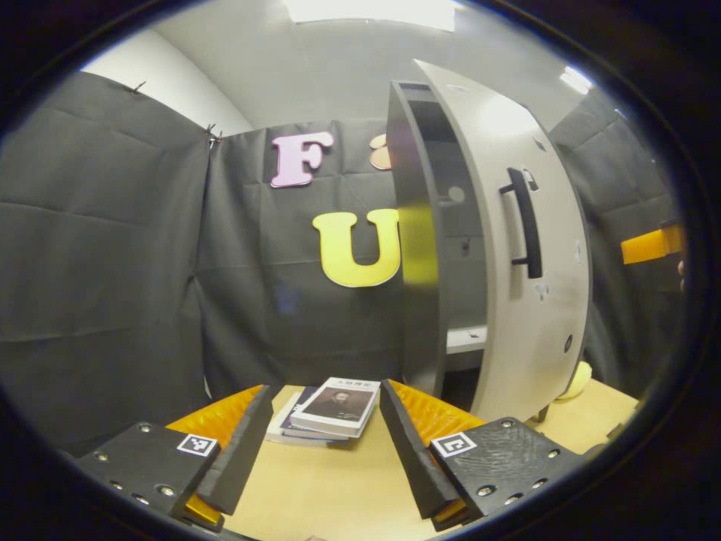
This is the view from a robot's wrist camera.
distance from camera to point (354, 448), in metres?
0.454 m
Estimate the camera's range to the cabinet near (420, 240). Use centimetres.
47.7 cm
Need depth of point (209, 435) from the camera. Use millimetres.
66 mm
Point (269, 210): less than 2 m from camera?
yep
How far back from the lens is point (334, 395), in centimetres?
59.9 cm
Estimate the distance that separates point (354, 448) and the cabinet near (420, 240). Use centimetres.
59.4 cm
